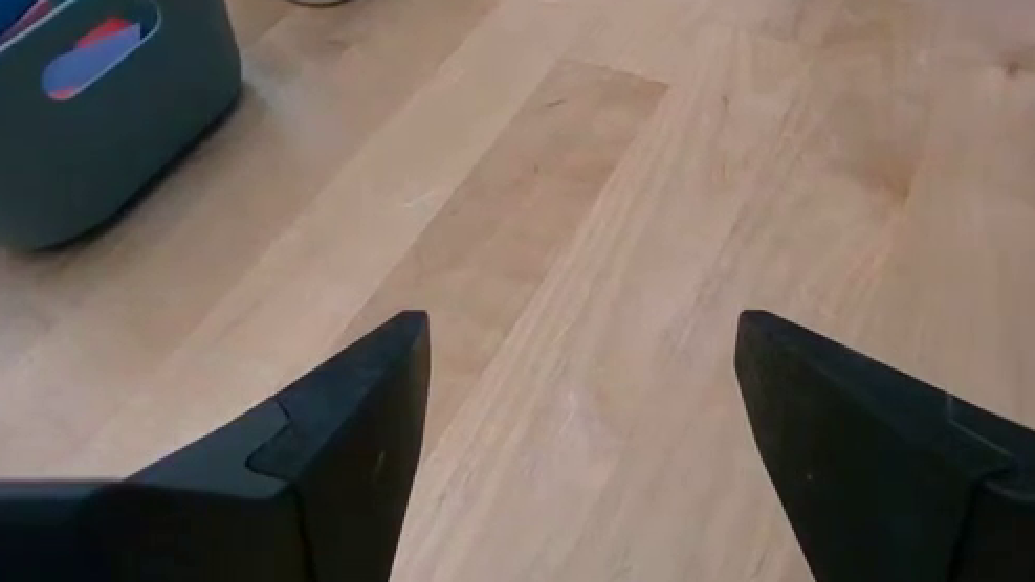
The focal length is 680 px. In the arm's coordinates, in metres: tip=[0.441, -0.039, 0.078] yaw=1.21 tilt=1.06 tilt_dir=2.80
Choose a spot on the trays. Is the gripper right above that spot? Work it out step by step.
Trays: pixel (153, 130)
Going straight down, the gripper lands at: (571, 518)
Error right in the picture ≈ -0.149 m
Error up in the picture ≈ 0.137 m
Picture right, in the arm's axes = (cos(yaw), sin(yaw)) = (cos(1.21), sin(1.21)) = (0.353, 0.936)
Picture up, in the arm's axes = (-sin(yaw), cos(yaw)) = (-0.936, 0.353)
Move = error right × picture right + error up × picture up = -0.149 × (0.353, 0.936) + 0.137 × (-0.936, 0.353) = (-0.181, -0.091) m
Target = tip + move = (0.441, -0.039) + (-0.181, -0.091) = (0.260, -0.130) m
Length of the move = √((-0.181)² + (-0.091)²) = 0.203 m
Lined up (within 0.02 m)? 0.203 ≥ 0.02, so no
